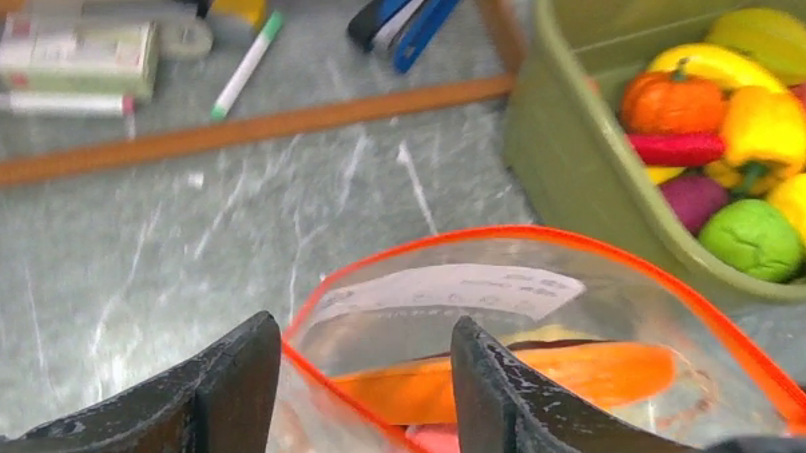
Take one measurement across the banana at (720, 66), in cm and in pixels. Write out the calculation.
Real size: about 10.0 cm
Endpoints: (662, 53), (776, 79)
Apparent size = sqrt((776 - 662)^2 + (79 - 53)^2) = 117 px
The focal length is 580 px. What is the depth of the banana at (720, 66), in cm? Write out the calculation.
Distance = focal length * real size / apparent size = 580 * 10.0 / 117 = 49.6 cm
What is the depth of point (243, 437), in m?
0.113
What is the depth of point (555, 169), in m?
0.423
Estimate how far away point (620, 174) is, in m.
0.336
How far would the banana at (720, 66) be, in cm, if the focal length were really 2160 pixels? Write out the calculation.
Distance = focal length * real size / apparent size = 2160 * 10.0 / 117 = 184.6 cm
